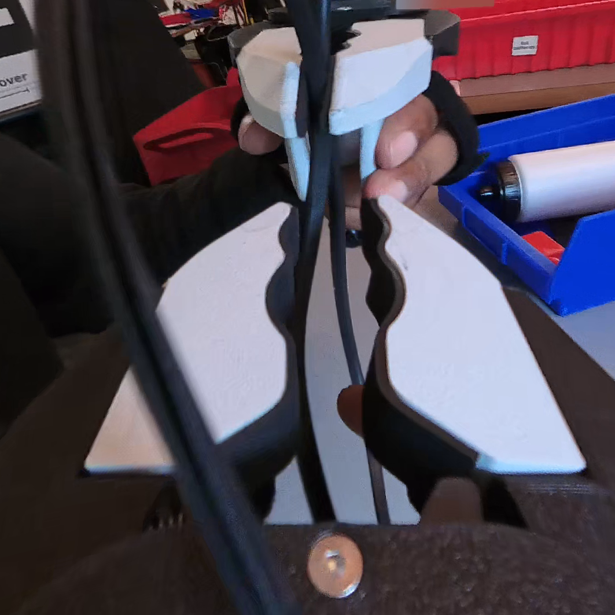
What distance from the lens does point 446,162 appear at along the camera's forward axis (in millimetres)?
179

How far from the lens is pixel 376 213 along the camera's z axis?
4.49 inches

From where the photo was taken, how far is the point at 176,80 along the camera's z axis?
1133 mm

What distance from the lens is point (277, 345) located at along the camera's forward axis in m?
0.083

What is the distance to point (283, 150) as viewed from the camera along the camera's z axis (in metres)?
0.193

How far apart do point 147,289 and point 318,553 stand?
1.43 inches

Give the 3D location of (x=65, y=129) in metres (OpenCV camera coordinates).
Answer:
(-0.029, -0.022, 0.054)

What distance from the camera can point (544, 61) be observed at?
72.8 cm

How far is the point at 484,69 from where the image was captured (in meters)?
0.756

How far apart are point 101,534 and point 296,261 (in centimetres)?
7.9

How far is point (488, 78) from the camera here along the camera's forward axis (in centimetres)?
76.3

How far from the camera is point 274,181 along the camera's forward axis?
1.016 ft

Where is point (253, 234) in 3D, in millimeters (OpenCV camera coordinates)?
(-12, -19, 110)

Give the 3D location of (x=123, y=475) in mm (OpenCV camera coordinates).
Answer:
(-24, 21, 68)
